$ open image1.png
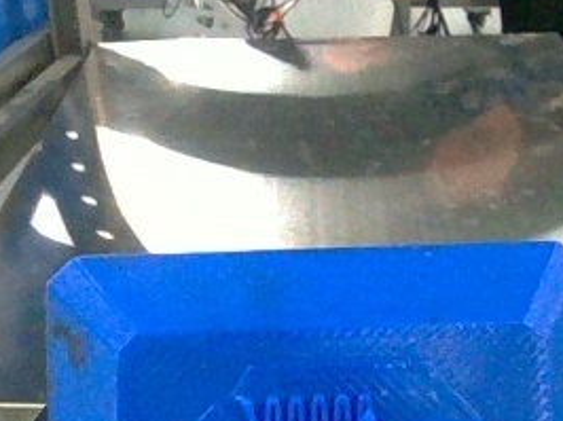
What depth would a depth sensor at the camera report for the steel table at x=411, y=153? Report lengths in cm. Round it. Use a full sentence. The distance from the camera to the steel table at x=411, y=153 is 76 cm.
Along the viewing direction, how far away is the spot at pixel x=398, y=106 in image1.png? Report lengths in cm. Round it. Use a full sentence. From where the picture was taken, the spot at pixel x=398, y=106 in image1.png is about 85 cm away.
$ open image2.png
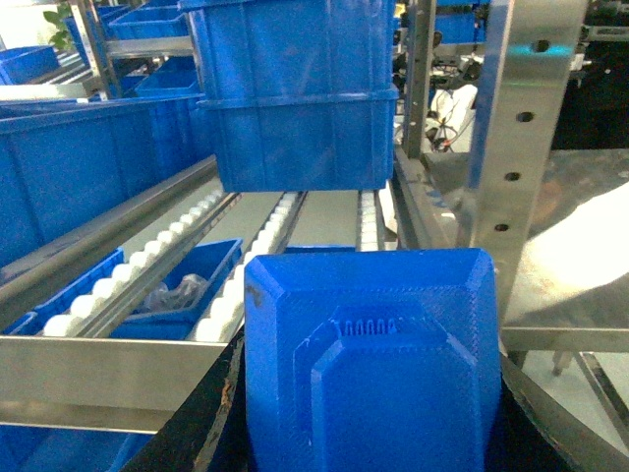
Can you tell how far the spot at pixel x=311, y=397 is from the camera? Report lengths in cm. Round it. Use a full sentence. The z-distance from the camera to the spot at pixel x=311, y=397 is 6 cm.
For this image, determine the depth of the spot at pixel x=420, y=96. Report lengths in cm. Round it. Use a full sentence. The distance between the lens and the spot at pixel x=420, y=96 is 94 cm.
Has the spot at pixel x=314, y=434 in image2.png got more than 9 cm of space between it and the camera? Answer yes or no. No.
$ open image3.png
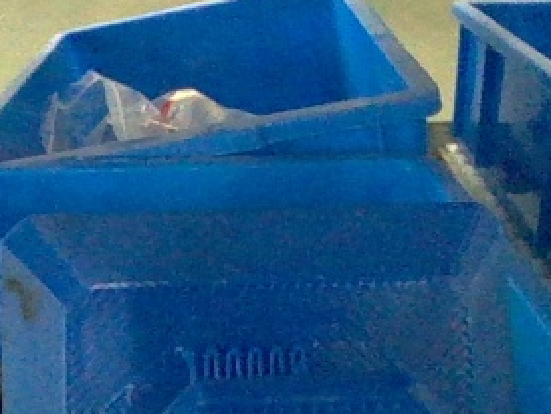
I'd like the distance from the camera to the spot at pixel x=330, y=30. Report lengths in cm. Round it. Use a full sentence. The distance between the camera and the spot at pixel x=330, y=30 comes out to 96 cm.
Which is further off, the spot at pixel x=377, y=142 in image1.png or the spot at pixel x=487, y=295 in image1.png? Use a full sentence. Between the spot at pixel x=377, y=142 in image1.png and the spot at pixel x=487, y=295 in image1.png, the more distant from the lens is the spot at pixel x=377, y=142 in image1.png.
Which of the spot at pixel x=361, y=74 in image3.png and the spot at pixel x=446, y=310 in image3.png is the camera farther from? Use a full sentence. Checking the spot at pixel x=361, y=74 in image3.png against the spot at pixel x=446, y=310 in image3.png, the farther from the camera turns out to be the spot at pixel x=361, y=74 in image3.png.
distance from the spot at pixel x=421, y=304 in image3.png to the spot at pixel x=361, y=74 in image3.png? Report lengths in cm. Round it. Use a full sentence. The spot at pixel x=361, y=74 in image3.png lies at a distance from the spot at pixel x=421, y=304 in image3.png of about 71 cm.
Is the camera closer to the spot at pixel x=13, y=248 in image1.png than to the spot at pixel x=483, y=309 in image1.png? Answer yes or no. No.
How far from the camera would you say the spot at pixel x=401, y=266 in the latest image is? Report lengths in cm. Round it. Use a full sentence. Seen from the camera, the spot at pixel x=401, y=266 in the latest image lies at a depth of 7 cm.
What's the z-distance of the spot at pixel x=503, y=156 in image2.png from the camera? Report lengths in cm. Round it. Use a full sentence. The spot at pixel x=503, y=156 in image2.png is at a depth of 33 cm.
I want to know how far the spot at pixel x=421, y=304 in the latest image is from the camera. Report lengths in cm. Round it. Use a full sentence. The depth of the spot at pixel x=421, y=304 in the latest image is 7 cm.
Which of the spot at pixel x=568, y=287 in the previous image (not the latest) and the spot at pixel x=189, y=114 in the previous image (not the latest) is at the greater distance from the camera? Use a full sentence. Comparing the spot at pixel x=568, y=287 in the previous image (not the latest) with the spot at pixel x=189, y=114 in the previous image (not the latest), the object at greater depth is the spot at pixel x=189, y=114 in the previous image (not the latest).
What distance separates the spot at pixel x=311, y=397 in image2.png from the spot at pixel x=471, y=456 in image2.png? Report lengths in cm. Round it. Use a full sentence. The actual distance between the spot at pixel x=311, y=397 in image2.png and the spot at pixel x=471, y=456 in image2.png is close to 3 cm.
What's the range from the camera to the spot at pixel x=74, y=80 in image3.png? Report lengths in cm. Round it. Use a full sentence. The camera sees the spot at pixel x=74, y=80 in image3.png at a depth of 93 cm.
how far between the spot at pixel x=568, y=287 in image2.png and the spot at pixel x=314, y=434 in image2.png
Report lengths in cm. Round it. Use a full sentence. Measured in 3D, the distance from the spot at pixel x=568, y=287 in image2.png to the spot at pixel x=314, y=434 in image2.png is 59 cm.
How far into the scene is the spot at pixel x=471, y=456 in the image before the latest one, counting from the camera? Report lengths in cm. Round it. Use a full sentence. The photo places the spot at pixel x=471, y=456 in the image before the latest one at a depth of 7 cm.
